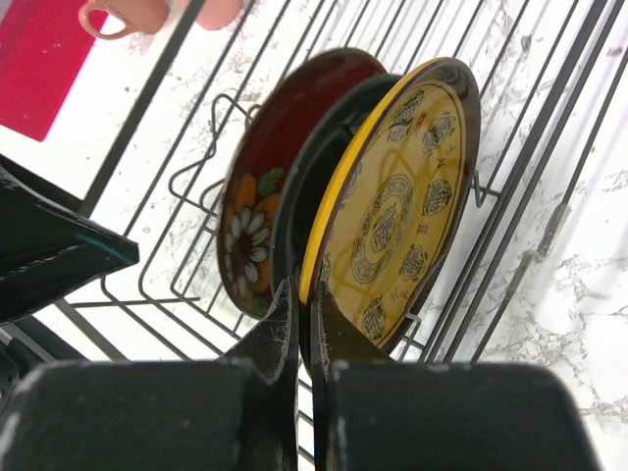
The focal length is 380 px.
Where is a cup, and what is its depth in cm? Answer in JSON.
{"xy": [142, 15], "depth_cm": 43.2}
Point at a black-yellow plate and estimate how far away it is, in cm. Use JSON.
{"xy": [393, 201], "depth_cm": 18.4}
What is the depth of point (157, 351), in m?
0.345
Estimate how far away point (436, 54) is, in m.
0.310
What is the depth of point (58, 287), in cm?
19.4
